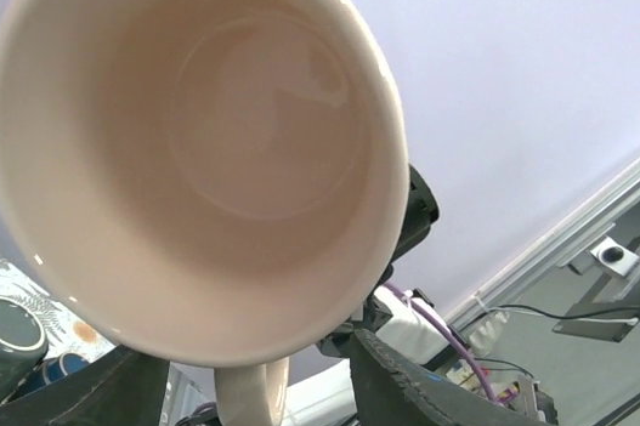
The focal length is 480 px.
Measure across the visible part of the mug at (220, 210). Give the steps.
Physical span ≈ 8.4 cm
Edge pixels: (1, 210), (403, 210)
Span in pixels = 403 − 1 = 402 px
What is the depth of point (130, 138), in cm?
13.1
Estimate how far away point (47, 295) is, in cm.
69.9
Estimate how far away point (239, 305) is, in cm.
12.1
